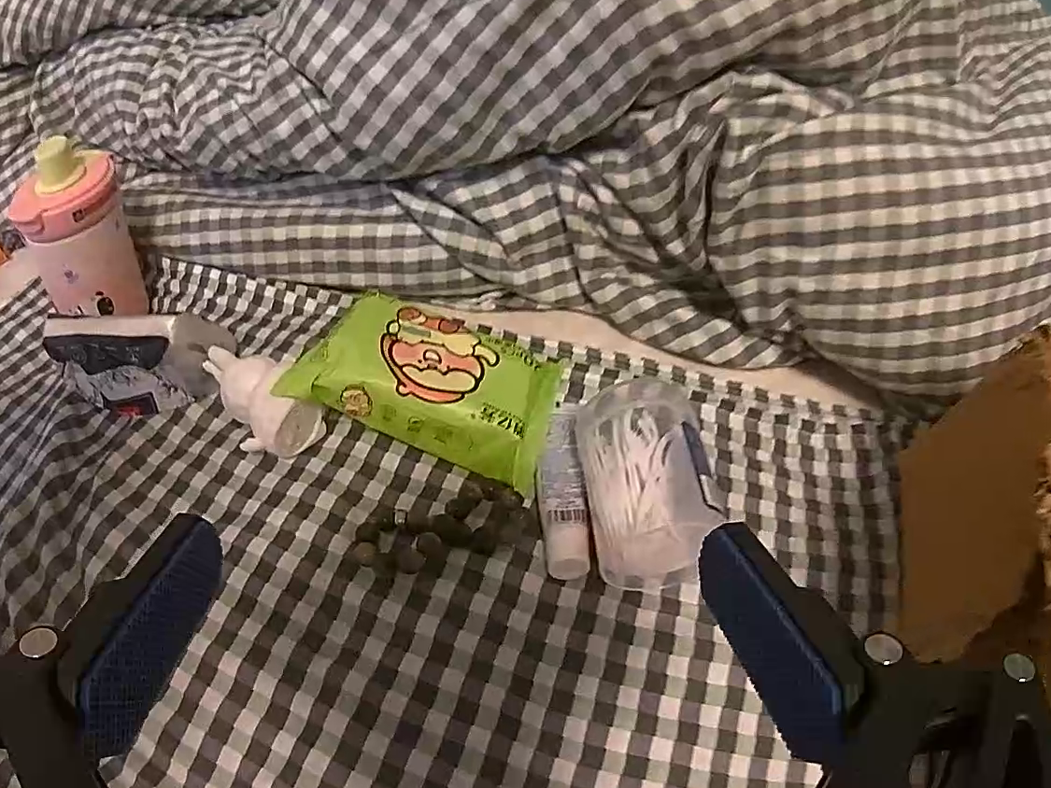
Query: What's the z-distance of the green wipes pack at column 427, row 392 from the camera? In millimeters, please. Answer in a sentence.
Result: In this image, the depth of the green wipes pack at column 427, row 392 is roughly 286 mm.
Query: How far is the small white tube at column 564, row 504 from me, looking through this camera? In millimeters, please. Answer in a sentence.
Result: The camera is separated from the small white tube at column 564, row 504 by 272 mm.
Query: Need depth of the bunched checked duvet at column 604, row 103 from the camera. In millimeters, please. Answer in a sentence.
Result: Looking through the camera, the bunched checked duvet at column 604, row 103 is about 301 mm away.
Query: Before I go further, how long is the green wipes pack at column 427, row 392? In millimeters, please. Answer in a sentence.
Result: The estimate for the length of the green wipes pack at column 427, row 392 is 131 mm.
Query: I want to know how far the grey-checked bedsheet at column 427, row 710 is from the camera. In millimeters, please. Answer in a sentence.
Result: The estimated depth of the grey-checked bedsheet at column 427, row 710 from the camera is 207 mm.
